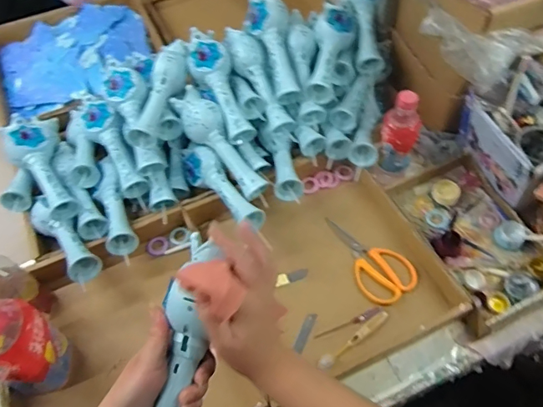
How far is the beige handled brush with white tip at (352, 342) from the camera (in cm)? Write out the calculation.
Opposite edges: (319, 367), (387, 312)
Actual size ~ 13.9 cm
Apparent size = sqrt((387 - 319)**2 + (367 - 312)**2) = 87 px
Focal length ~ 470 px
Distance from the camera = focal length * actual size / apparent size = 470 * 13.9 / 87 = 75.1 cm
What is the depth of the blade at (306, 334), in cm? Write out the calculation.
Opposite edges: (313, 313), (296, 352)
Actual size ~ 6.9 cm
Apparent size = sqrt((313 - 296)**2 + (352 - 313)**2) = 43 px
Distance from the camera = focal length * actual size / apparent size = 470 * 6.9 / 43 = 75.4 cm
